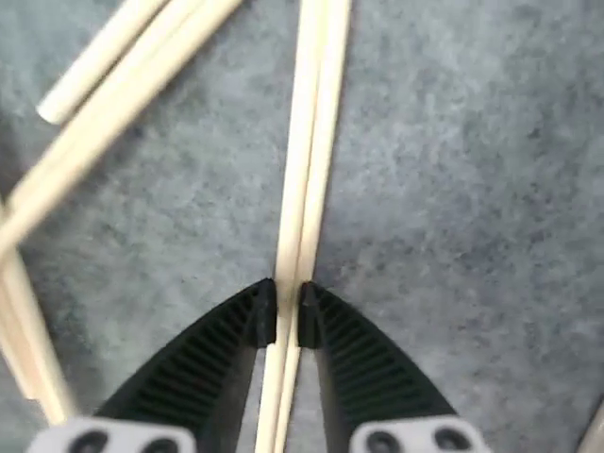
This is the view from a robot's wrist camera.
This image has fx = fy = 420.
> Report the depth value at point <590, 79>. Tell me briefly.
Looks like 10.0 centimeters.
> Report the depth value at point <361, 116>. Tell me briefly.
Looks like 10.3 centimeters.
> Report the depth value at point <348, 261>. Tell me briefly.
Looks like 11.7 centimeters.
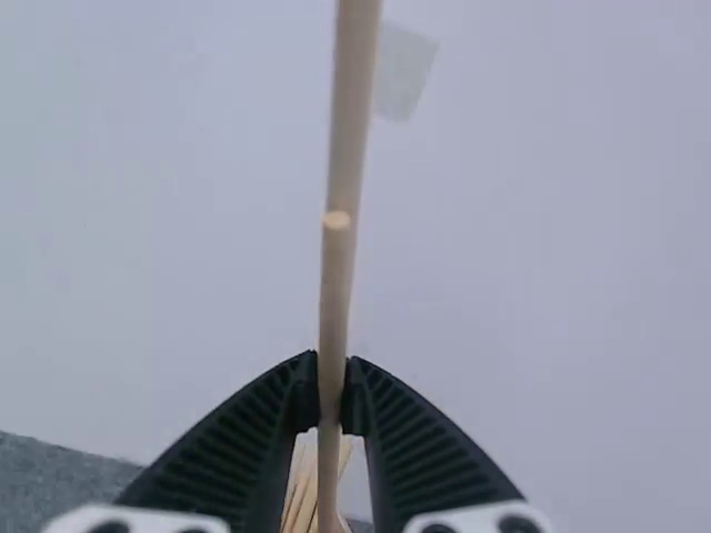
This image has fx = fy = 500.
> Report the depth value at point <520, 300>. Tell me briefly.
Looks like 37.9 centimeters.
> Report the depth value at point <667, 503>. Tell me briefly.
Looks like 43.9 centimeters.
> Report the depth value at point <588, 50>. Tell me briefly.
Looks like 31.7 centimeters.
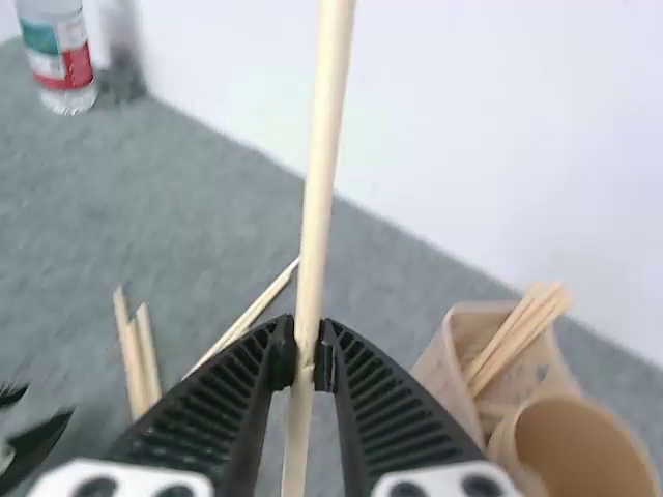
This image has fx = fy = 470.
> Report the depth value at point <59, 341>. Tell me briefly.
Looks like 38.3 centimeters.
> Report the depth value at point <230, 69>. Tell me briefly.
Looks like 52.6 centimeters.
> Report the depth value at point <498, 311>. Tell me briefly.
Looks like 32.1 centimeters.
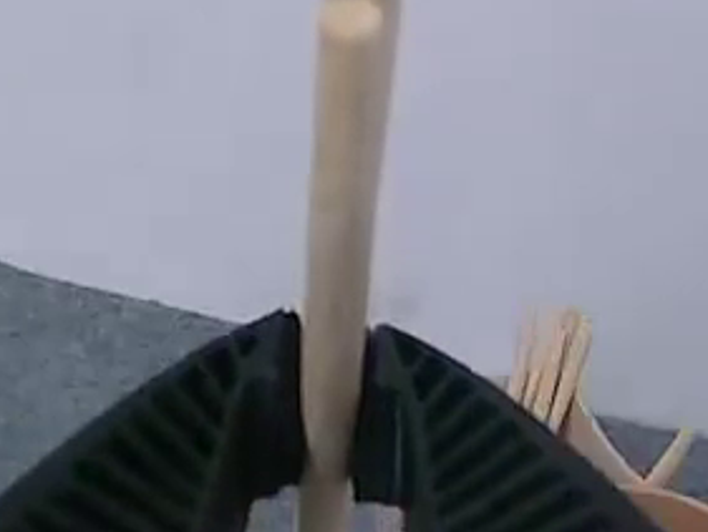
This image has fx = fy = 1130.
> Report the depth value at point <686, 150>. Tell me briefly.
Looks like 53.5 centimeters.
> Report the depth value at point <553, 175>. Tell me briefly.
Looks like 56.3 centimeters.
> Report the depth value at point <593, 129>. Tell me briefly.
Looks like 54.1 centimeters.
